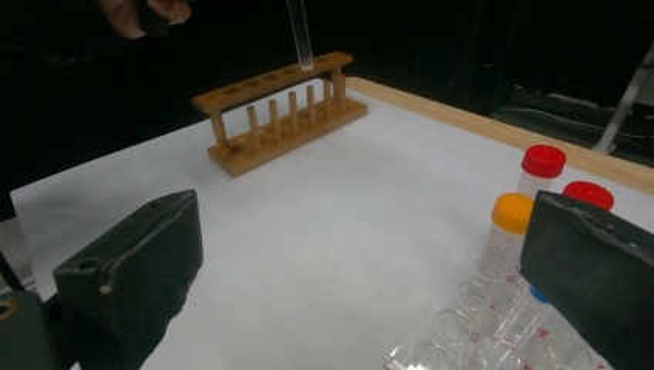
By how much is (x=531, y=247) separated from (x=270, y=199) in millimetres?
311

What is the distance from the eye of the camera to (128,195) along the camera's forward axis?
15.43 inches

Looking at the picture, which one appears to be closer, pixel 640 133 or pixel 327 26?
pixel 327 26

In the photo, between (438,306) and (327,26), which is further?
(327,26)

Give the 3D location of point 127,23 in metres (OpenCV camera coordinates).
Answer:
(-0.171, -0.139, 0.286)

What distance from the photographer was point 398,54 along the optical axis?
5.112 feet

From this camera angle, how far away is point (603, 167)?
42.1cm

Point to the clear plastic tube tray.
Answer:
(495, 324)

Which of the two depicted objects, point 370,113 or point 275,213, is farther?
point 370,113

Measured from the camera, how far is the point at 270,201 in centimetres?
37.0

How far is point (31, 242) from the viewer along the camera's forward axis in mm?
334

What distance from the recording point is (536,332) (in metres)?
0.169

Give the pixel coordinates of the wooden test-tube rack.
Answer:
(279, 108)

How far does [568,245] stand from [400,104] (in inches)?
21.74

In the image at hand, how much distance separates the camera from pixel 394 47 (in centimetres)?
154.6

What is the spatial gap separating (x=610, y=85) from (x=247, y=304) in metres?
2.199

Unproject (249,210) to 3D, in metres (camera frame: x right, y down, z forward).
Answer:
(-0.083, 0.028, 0.361)

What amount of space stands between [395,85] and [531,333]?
1599 mm

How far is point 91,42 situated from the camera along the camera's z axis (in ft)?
0.904
